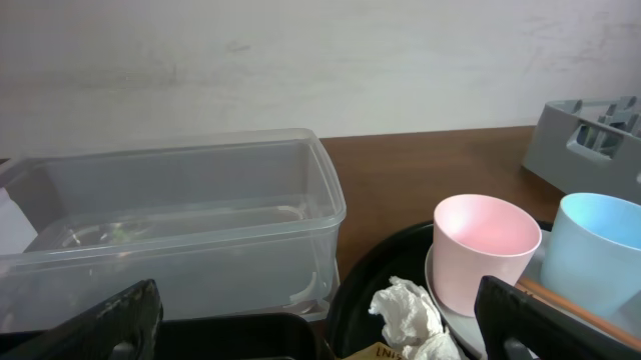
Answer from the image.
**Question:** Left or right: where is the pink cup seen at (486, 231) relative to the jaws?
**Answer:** Right.

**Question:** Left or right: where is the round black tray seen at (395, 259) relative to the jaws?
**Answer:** Right.

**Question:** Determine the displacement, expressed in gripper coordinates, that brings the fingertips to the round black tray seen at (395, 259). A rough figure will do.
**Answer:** 3 in to the right, then 6 in down, then 8 in forward.

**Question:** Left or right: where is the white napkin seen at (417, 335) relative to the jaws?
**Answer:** Right.

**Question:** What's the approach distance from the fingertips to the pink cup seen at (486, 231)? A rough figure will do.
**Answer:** 7 in.

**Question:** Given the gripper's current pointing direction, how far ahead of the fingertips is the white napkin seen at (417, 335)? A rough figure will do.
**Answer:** 4 in.

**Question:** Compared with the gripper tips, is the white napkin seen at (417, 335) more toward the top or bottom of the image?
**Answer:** Bottom.

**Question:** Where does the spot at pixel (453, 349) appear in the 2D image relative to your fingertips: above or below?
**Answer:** Below.

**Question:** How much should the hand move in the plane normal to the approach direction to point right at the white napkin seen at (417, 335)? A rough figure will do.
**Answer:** 3 in to the right, then 5 in down.

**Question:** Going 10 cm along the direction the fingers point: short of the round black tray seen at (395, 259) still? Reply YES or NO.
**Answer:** YES.

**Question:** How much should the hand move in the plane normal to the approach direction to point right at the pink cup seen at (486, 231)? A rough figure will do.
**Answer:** 6 in to the right, then 4 in down.

